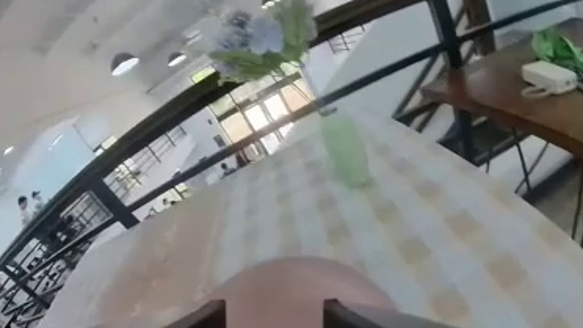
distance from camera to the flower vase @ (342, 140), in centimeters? 31.8 cm
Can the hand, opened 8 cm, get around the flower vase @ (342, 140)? yep
